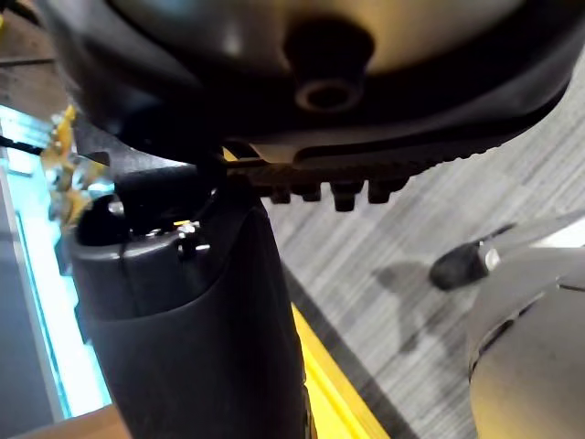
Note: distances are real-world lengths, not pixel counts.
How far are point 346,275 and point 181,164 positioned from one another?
631mm

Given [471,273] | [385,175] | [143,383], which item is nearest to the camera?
[143,383]

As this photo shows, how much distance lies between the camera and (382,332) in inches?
24.12

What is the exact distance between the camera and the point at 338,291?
66.9cm

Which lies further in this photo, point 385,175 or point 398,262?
point 398,262

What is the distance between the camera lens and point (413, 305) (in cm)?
58.3

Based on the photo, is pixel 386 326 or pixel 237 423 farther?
pixel 386 326

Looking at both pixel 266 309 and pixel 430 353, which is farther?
pixel 430 353

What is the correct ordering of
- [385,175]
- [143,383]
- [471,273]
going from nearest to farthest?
[143,383]
[385,175]
[471,273]

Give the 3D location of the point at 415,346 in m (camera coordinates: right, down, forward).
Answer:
(0.240, 0.250, 0.578)

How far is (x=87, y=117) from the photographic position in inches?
2.27

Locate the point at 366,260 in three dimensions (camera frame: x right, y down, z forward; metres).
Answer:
(0.156, 0.081, 0.639)

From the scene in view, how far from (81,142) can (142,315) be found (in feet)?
0.138

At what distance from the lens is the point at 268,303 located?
70 millimetres

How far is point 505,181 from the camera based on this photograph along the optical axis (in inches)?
21.11

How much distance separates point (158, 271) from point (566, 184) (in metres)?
0.680

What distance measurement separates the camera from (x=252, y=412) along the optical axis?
68 mm

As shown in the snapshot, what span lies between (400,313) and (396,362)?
0.105 metres

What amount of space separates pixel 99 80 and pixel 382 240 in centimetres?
61.9

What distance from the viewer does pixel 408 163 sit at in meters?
0.076

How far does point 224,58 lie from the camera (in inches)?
1.88

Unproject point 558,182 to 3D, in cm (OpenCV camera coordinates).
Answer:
(46.9, -7.7, 50.3)

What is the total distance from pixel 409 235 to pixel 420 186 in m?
0.108
